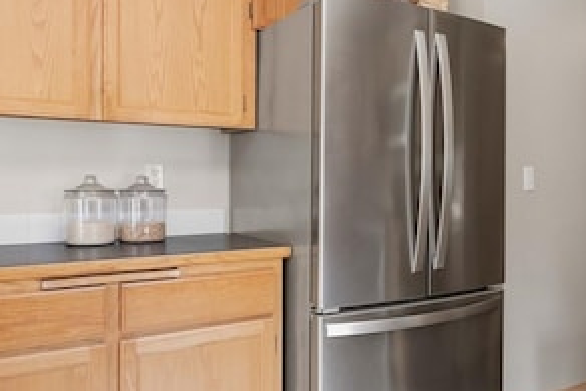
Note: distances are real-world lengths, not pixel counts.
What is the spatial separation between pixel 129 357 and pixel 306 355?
616 millimetres

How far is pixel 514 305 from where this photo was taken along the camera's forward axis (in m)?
2.74

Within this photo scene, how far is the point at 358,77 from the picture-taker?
2027 mm

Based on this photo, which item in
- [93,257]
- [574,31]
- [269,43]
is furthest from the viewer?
[574,31]

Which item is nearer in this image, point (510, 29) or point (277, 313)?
point (277, 313)

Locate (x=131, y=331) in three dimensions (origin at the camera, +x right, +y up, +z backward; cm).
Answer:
(-53, -46, -193)

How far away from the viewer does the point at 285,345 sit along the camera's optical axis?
220 centimetres

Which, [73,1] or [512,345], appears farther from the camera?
[512,345]

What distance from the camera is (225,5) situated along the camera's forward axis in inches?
93.8

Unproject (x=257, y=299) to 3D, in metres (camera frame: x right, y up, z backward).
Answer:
(-0.12, -0.40, -2.14)

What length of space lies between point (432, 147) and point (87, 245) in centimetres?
139

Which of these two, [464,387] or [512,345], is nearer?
[464,387]

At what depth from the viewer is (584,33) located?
3.03 m

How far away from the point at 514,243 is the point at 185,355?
1.72 metres

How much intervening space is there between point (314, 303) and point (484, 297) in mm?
815

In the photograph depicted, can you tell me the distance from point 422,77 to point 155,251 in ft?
3.95

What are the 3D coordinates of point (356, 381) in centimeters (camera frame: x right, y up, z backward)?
(25, -70, -205)

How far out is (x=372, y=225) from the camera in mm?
2060

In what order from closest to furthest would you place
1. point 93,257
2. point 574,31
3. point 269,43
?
point 93,257
point 269,43
point 574,31

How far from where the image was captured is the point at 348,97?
2.02 m

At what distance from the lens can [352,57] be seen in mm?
2015

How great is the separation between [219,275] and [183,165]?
745 mm

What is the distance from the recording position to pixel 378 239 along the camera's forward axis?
6.79 ft
